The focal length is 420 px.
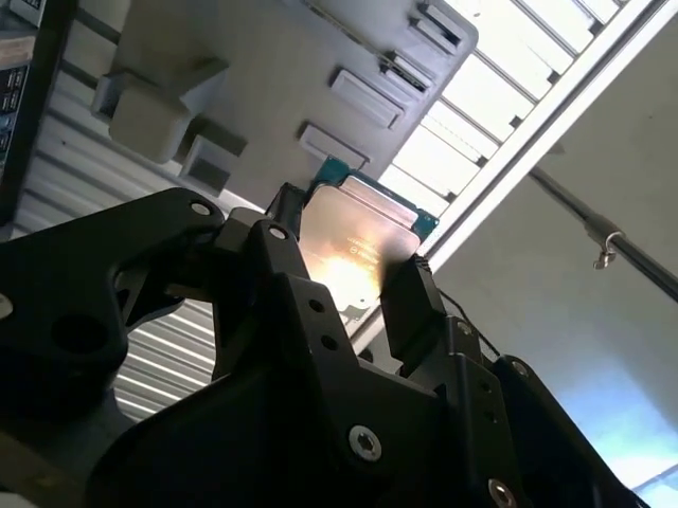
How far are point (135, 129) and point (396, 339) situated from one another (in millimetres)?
152

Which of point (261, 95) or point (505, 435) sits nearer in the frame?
point (505, 435)

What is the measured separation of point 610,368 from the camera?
5.551 ft

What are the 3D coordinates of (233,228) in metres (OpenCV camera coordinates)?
(-0.028, -0.007, 0.111)

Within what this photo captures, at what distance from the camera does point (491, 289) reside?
4.818 feet

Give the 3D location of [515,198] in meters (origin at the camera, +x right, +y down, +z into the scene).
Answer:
(0.544, -0.168, 1.283)

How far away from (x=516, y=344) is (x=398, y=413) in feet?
5.593

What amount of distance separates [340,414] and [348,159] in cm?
28.8

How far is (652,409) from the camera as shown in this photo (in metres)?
1.840

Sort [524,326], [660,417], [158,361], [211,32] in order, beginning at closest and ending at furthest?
[211,32], [158,361], [524,326], [660,417]

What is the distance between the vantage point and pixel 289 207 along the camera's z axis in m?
0.132

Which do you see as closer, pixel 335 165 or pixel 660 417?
pixel 335 165

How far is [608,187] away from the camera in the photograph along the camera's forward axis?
1264 millimetres

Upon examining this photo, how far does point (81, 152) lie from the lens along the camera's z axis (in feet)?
1.128

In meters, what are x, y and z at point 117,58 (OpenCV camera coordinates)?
(-0.162, -0.142, 0.303)

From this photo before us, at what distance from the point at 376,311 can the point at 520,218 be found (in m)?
1.046

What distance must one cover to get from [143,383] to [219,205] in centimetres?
26.1

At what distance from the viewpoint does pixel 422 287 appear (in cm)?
13.7

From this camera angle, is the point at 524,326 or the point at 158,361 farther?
the point at 524,326

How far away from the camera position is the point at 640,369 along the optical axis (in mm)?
1701

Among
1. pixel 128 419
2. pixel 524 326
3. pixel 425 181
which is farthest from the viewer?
pixel 524 326

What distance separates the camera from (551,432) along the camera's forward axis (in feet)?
0.308

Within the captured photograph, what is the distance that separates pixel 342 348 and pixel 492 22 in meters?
0.311
